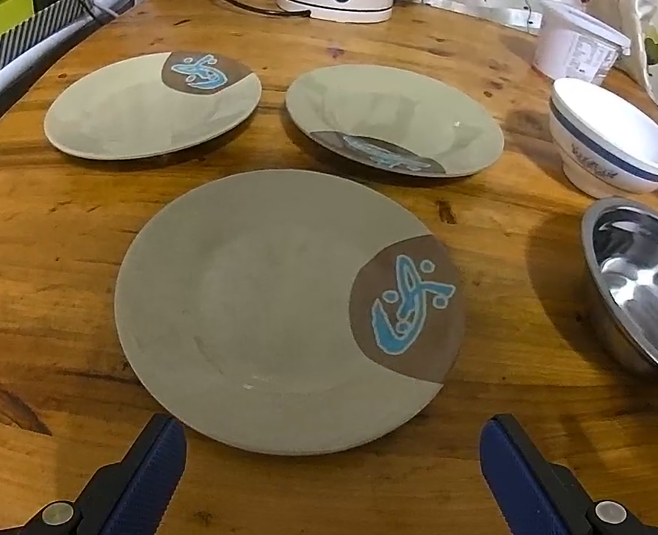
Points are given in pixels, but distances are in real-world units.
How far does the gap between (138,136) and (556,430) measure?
0.283m

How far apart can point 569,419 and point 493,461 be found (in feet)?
0.335

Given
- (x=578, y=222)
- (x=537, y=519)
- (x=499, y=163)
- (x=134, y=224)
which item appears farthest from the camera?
(x=499, y=163)

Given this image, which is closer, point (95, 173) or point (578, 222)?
point (95, 173)

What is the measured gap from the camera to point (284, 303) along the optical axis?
0.193m

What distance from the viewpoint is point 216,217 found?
0.699 feet

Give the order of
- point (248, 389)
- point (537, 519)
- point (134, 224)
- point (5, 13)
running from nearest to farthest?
point (537, 519), point (248, 389), point (134, 224), point (5, 13)

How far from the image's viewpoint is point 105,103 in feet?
0.914

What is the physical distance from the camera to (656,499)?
0.148m

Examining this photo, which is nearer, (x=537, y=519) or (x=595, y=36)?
(x=537, y=519)

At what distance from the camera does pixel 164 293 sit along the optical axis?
0.181 m

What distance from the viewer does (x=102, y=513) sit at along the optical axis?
0.067 m

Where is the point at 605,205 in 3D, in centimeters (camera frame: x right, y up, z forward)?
(15.5, 3.7, 21.8)

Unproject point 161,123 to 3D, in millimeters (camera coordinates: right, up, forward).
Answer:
(-109, 96, 272)

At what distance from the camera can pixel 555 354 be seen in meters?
0.197

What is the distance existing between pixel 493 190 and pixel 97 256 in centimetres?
23.6

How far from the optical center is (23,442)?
0.450 feet

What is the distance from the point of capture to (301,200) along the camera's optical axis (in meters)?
0.228

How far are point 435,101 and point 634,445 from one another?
0.267 meters

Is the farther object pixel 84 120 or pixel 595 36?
pixel 595 36

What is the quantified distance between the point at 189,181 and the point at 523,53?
0.489m

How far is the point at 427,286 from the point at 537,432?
0.082m

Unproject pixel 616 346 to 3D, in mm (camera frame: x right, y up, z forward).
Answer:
(139, -36, 184)
